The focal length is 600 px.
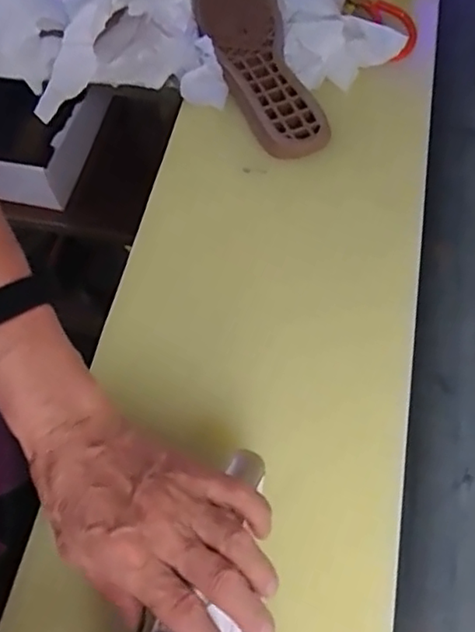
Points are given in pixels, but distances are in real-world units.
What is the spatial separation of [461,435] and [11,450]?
15.20 inches

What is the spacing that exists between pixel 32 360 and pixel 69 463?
6.6 centimetres

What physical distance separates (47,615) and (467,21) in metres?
0.98

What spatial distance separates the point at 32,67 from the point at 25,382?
1.365ft

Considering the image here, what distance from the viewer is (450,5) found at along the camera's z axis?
3.080ft

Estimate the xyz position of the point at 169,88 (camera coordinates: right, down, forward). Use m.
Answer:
(-0.074, -0.248, 0.643)

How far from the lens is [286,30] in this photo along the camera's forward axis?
2.256 feet

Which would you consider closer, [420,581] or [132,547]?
[132,547]

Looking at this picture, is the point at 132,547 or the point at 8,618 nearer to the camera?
the point at 132,547

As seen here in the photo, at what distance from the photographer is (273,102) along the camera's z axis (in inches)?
24.54

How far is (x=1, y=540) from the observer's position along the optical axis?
0.47 meters

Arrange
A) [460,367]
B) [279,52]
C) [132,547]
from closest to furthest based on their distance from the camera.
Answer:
[132,547]
[460,367]
[279,52]

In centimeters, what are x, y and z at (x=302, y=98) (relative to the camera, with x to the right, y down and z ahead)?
(6.8, -22.8, 61.8)

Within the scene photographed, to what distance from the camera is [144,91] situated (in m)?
0.65

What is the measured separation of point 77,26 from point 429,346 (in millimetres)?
479

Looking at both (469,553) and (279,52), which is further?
(279,52)

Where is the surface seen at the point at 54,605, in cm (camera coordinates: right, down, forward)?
(-13.3, 21.2, 44.5)

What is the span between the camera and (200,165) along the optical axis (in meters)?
0.60

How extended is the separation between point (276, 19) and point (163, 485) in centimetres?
54.3

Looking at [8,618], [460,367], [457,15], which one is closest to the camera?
[8,618]

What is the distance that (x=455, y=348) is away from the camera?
56.7 centimetres

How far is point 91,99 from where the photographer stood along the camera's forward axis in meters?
0.87

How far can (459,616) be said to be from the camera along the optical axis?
1.551ft
